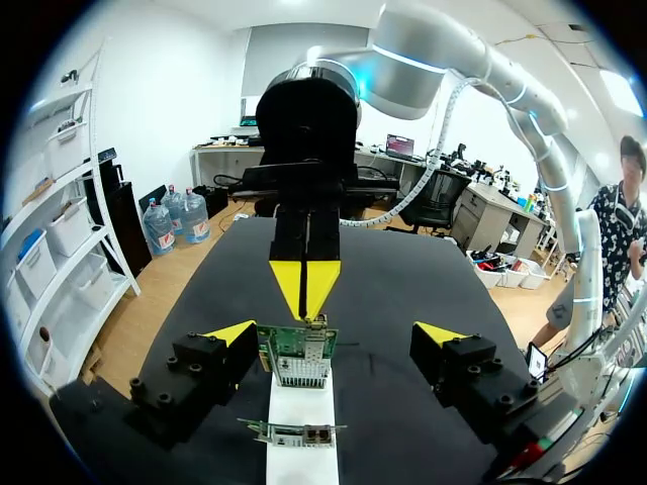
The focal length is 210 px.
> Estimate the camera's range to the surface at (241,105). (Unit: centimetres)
Around 258 cm.
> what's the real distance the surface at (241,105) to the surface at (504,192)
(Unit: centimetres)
Around 409 cm.
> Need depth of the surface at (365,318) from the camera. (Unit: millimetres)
Around 348 mm.
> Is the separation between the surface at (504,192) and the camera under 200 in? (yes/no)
Yes.
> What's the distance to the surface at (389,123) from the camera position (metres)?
Around 2.45 m.
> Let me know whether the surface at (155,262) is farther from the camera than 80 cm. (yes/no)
Yes.
